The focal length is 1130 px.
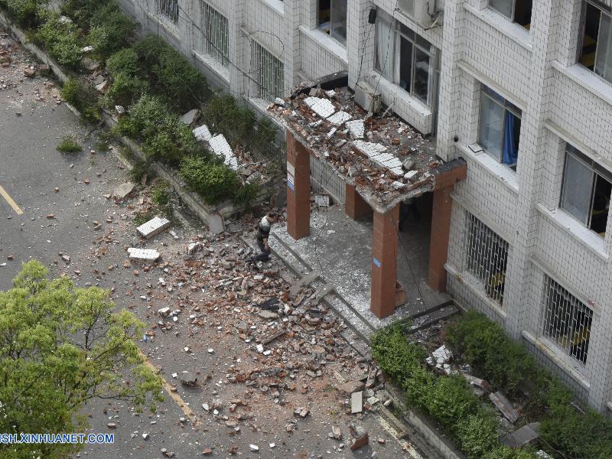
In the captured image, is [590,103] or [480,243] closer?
[590,103]

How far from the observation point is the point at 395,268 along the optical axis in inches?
990

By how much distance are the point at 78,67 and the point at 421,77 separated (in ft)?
46.0

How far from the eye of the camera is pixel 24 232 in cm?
2937

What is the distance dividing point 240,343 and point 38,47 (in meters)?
15.2

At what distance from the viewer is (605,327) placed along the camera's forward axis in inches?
852

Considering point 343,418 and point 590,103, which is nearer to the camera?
point 590,103

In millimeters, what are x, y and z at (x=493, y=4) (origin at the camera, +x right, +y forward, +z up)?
(3643, 22018, 4373)

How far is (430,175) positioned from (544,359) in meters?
4.59

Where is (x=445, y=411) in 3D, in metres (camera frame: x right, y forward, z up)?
(2.80, 22.70, -3.65)

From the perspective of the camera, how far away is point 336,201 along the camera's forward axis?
29.6 meters

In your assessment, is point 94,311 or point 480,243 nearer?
point 94,311

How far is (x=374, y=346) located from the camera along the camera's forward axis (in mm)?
24523

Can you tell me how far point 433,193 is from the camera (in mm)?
25795

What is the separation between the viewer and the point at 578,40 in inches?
798

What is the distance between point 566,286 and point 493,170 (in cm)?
283

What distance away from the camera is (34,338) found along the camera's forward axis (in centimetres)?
1896

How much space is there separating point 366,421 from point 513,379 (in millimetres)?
3213

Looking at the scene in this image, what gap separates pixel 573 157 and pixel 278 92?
11.4m

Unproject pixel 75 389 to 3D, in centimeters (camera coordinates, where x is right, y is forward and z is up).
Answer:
(-405, 1979, -280)

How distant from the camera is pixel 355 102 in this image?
86.7 feet
